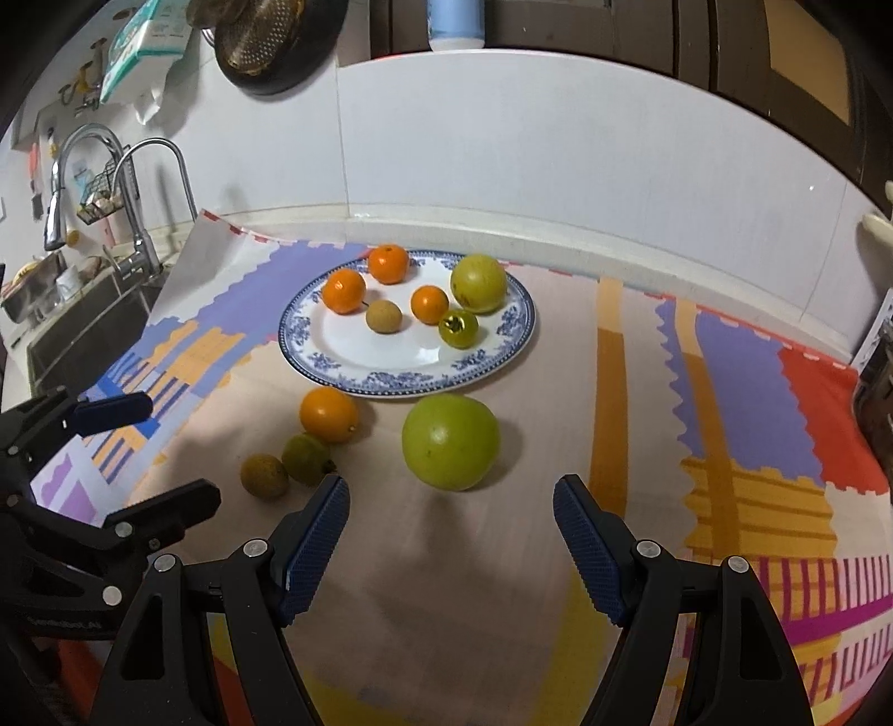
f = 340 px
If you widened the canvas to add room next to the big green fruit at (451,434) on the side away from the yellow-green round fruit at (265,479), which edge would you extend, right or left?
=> right
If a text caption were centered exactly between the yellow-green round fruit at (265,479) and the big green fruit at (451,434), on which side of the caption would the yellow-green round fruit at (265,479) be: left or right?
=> left
